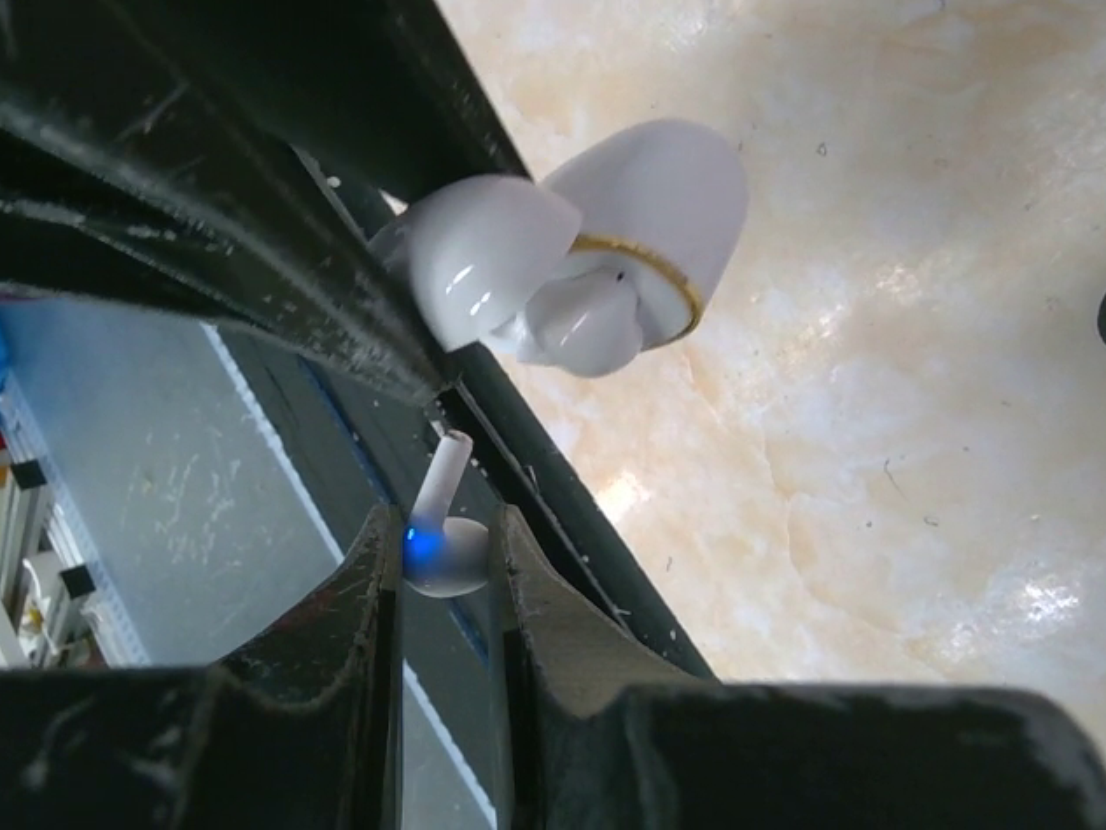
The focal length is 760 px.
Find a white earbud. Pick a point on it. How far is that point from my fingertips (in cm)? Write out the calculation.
Where the fingertips would meet: pixel (454, 520), depth ≈ 14.9 cm
White earbud: pixel (445, 541), depth ≈ 14.0 cm
Ahead = object depth − fingertip depth = 14.0 − 14.9 = -0.9 cm
Right of the fingertips ≈ -0.1 cm
Down from the fingertips ≈ 0.3 cm
Straight-line distance = √(ahead² + right² + down²) = √((-0.9)² + (-0.1)² + 0.3²) = 1.0 cm
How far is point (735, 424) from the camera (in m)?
0.234
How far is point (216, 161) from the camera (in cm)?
6.9
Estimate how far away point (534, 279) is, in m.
0.086
